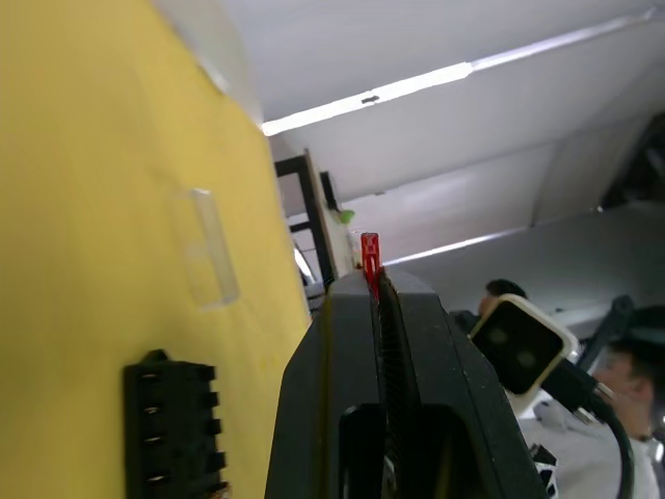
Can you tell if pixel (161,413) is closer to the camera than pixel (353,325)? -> no
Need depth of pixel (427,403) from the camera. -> 5.8 cm
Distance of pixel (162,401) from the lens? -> 19.9 cm
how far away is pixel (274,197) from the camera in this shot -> 69.3 cm
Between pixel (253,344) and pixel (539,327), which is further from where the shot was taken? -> pixel (253,344)
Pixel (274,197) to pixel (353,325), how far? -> 63.8 cm
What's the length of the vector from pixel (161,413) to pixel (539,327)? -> 20.2 cm
